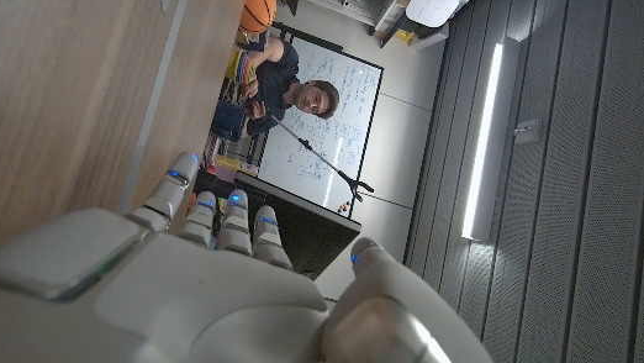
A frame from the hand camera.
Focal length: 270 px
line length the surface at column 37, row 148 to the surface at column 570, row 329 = 1.76 m
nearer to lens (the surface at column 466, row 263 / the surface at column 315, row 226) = the surface at column 315, row 226
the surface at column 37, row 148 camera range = 0.13 m
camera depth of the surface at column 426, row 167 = 2.53 m
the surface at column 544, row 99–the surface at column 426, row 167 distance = 0.97 m
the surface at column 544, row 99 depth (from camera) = 1.66 m
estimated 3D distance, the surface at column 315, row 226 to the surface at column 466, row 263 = 1.49 m
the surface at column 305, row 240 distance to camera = 0.81 m
